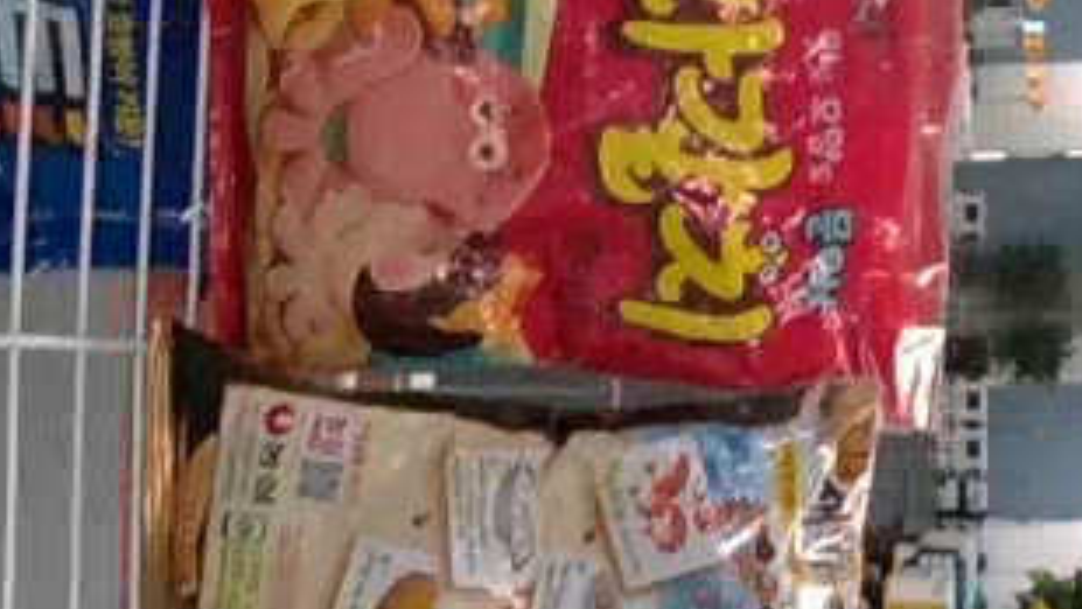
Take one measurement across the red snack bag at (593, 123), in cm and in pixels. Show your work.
Actual size ≈ 21.1 cm
Endpoints: (223, 120), (944, 127)
Size in the image = √((944 - 223)² + (127 - 120)²) = 721 px
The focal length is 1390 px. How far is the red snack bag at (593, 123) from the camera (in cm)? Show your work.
Distance = focal length · actual size / size in the image = 1390 · 21.1 / 721 = 40.7 cm
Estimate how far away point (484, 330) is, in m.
0.40
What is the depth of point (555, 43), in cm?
38.7
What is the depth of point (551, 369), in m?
0.42
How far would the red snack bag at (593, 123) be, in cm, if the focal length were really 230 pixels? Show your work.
Distance = focal length · actual size / size in the image = 230 · 21.1 / 721 = 6.7 cm
